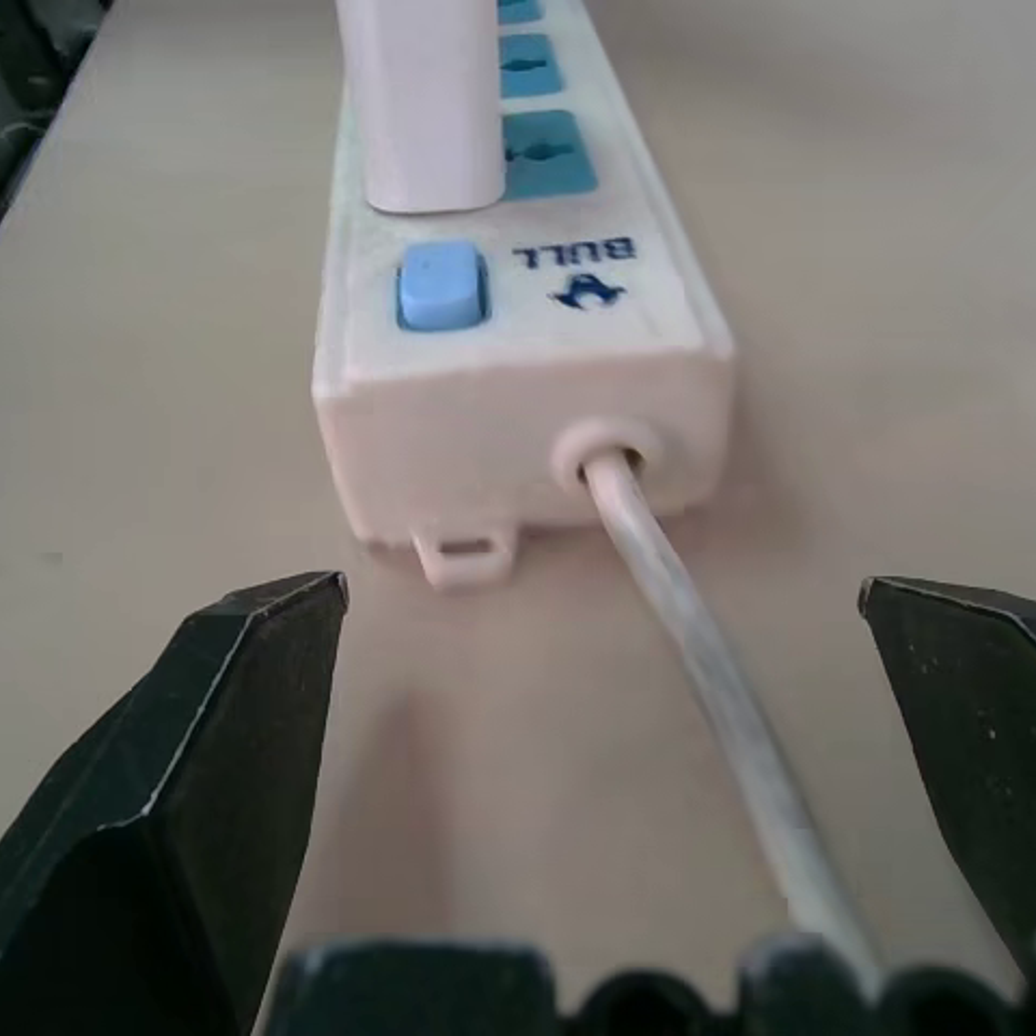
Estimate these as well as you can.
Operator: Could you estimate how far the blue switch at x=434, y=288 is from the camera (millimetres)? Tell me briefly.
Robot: From the lens, the blue switch at x=434, y=288 is about 117 millimetres away.
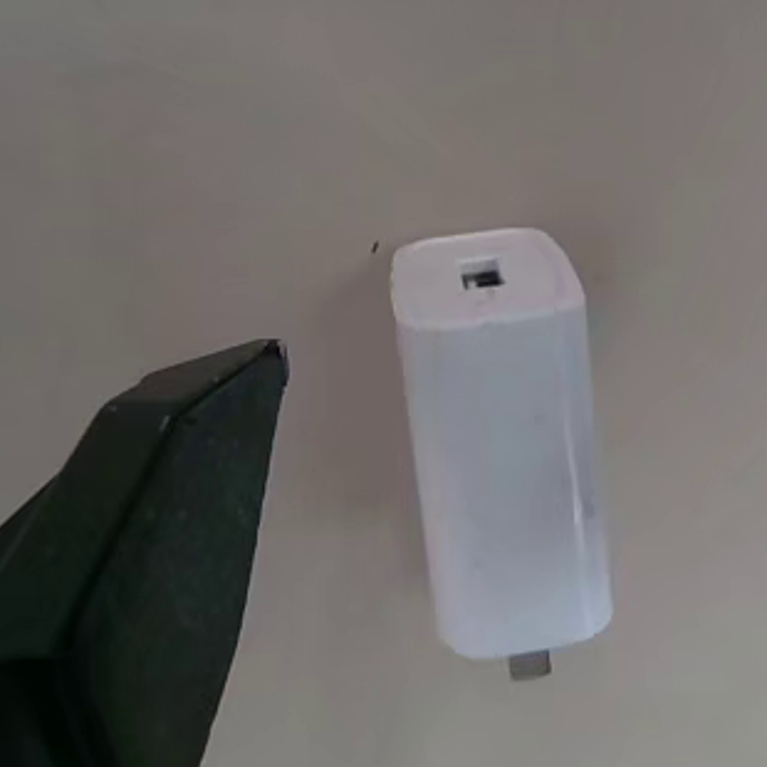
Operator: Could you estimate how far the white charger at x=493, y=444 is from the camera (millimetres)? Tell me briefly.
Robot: From the lens, the white charger at x=493, y=444 is about 115 millimetres away.
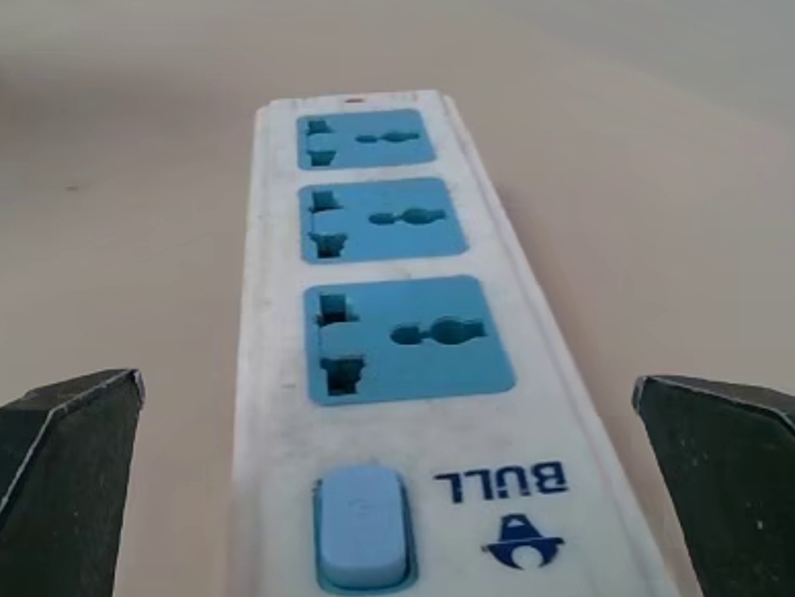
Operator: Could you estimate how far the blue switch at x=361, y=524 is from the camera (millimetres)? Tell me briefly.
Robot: From the lens, the blue switch at x=361, y=524 is about 104 millimetres away.
